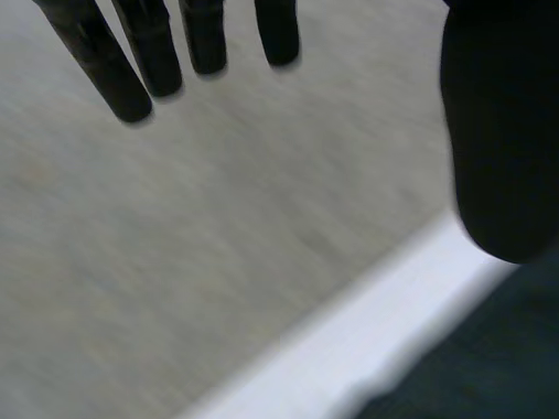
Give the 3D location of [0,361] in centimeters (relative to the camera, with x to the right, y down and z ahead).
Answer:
(-36.8, 20.0, 57.4)

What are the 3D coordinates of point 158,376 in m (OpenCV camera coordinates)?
(-0.174, 0.240, 0.626)

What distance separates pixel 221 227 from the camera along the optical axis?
2.096ft

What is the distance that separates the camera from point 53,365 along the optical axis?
0.590 m

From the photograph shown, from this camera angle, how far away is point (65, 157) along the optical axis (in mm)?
575

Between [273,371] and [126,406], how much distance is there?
8.47 inches

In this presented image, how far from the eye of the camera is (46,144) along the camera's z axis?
0.567m

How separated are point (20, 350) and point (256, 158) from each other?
0.414m

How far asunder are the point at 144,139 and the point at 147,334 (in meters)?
0.276

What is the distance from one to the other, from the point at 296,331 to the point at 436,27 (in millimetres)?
563

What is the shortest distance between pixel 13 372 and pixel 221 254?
313 mm

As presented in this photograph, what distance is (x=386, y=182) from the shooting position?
721 millimetres

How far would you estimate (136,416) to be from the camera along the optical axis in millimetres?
620

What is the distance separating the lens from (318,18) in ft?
2.188

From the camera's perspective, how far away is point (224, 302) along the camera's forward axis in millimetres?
648

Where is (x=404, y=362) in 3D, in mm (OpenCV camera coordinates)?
(145, 177, 506)

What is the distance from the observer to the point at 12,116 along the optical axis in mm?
554

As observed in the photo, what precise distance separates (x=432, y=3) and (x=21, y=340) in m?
0.818
